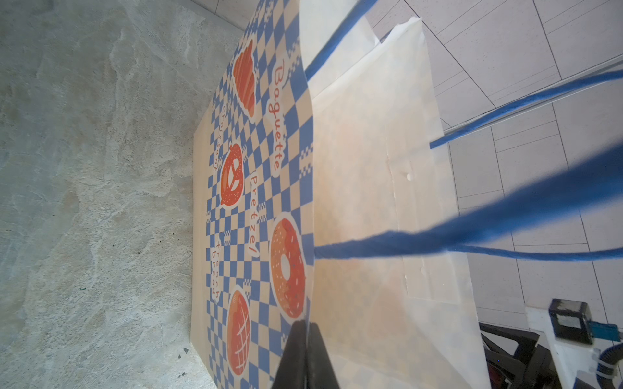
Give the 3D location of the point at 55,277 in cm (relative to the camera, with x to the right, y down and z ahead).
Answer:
(-25.9, 7.4, 22.5)

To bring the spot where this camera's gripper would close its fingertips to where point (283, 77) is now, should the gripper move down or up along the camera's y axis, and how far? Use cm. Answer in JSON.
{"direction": "up", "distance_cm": 10.9}

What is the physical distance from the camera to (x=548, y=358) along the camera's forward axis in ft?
0.842

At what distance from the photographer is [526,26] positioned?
45.4 cm

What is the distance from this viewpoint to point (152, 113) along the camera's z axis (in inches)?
11.82

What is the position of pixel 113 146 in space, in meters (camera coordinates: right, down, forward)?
(-0.238, -0.063, 0.269)

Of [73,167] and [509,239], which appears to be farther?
[509,239]

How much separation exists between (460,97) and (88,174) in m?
0.854

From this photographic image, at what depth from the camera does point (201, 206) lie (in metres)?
0.263

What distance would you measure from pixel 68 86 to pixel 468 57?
0.756 meters

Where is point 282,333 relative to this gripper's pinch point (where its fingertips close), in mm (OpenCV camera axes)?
(-10, 7, 7)

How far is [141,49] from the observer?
1.002ft

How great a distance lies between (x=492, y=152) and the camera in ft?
2.438

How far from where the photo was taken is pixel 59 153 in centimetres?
24.1

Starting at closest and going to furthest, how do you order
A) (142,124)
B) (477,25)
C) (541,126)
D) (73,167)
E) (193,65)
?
(73,167) < (142,124) < (193,65) < (477,25) < (541,126)

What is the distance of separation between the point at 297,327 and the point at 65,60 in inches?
15.23

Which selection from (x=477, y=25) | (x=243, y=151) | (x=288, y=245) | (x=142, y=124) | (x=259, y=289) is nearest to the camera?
(x=288, y=245)

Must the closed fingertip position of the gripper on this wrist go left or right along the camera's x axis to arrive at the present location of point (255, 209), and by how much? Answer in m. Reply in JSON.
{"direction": "left", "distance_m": 0.030}

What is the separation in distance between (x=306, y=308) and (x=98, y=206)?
0.966 feet

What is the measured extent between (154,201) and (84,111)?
123mm

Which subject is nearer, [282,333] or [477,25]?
[282,333]

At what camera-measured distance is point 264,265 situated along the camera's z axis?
0.121 m

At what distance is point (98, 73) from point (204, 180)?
0.192m

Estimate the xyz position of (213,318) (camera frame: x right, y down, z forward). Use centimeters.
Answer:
(-8.3, 10.0, 19.9)

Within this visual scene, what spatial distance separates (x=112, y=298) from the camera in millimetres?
247

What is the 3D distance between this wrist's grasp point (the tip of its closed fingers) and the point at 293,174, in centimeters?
6.2

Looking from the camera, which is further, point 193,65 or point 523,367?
point 193,65
